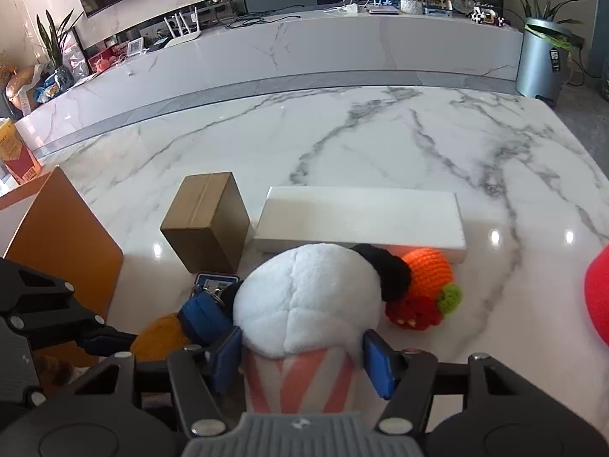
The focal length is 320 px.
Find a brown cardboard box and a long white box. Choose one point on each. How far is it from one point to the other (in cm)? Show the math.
Brown cardboard box: pixel (209, 220), depth ≈ 20.6 cm
Long white box: pixel (359, 220), depth ≈ 22.5 cm
Difference across the image ≈ 10.3 cm
Depth difference = 22.5 − 20.6 = 1.9 cm
Total distance = √(difference across the image² + depth difference²) = √(10.3² + 1.9²) = 10.5 cm
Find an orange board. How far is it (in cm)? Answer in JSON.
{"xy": [62, 237], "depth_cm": 19.4}
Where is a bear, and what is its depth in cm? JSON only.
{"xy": [164, 335], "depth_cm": 16.0}
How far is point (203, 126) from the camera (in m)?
0.409
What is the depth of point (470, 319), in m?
0.198
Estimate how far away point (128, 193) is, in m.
0.345
